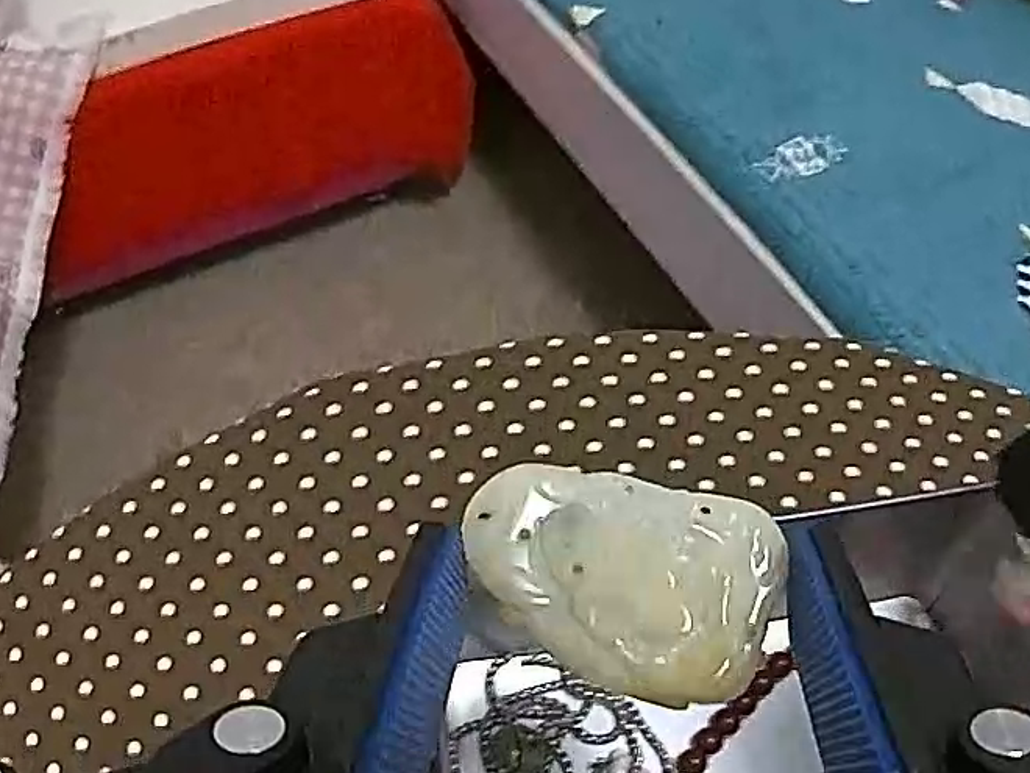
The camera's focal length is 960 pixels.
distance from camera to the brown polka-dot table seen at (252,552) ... 26.0 centimetres
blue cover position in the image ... (937,52)
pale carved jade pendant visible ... Yes
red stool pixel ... (264,116)
